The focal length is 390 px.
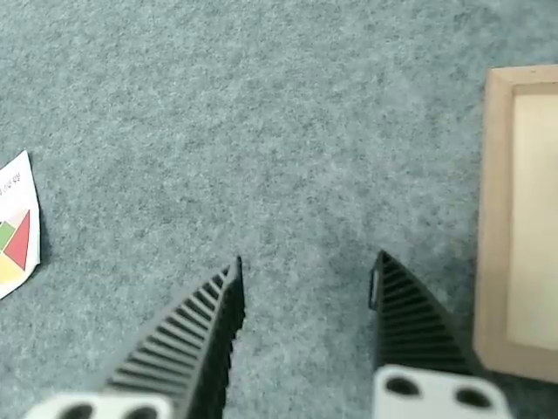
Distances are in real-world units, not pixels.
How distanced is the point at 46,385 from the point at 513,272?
22.6cm

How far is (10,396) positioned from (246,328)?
0.143m

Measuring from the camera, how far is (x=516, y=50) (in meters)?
0.176

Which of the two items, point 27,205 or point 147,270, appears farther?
point 27,205

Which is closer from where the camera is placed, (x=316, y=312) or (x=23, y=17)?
(x=316, y=312)

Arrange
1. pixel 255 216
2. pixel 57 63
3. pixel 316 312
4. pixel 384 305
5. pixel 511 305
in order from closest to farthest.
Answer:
pixel 384 305, pixel 511 305, pixel 316 312, pixel 255 216, pixel 57 63

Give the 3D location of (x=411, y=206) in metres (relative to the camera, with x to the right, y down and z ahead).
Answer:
(0.058, -0.002, 0.169)

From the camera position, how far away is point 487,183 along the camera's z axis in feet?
0.525

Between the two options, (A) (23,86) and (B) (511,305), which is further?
(A) (23,86)

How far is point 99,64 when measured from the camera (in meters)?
0.290

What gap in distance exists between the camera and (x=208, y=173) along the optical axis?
21.6 cm

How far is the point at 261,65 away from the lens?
0.754 ft

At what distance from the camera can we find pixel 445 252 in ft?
0.516

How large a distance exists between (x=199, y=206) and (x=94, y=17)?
21.3cm

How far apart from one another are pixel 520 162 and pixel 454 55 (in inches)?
2.45

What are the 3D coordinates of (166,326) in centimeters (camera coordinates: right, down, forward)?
(-2.8, 2.9, 9.8)

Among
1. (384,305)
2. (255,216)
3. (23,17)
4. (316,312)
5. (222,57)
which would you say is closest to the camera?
(384,305)

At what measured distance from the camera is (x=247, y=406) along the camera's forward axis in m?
0.165

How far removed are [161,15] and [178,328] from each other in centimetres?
25.9

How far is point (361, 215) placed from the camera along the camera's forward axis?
0.175 meters

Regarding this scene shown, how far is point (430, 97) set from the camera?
0.183 metres

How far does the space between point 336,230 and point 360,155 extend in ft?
0.124

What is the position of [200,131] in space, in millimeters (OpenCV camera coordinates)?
(-44, -46, 229)
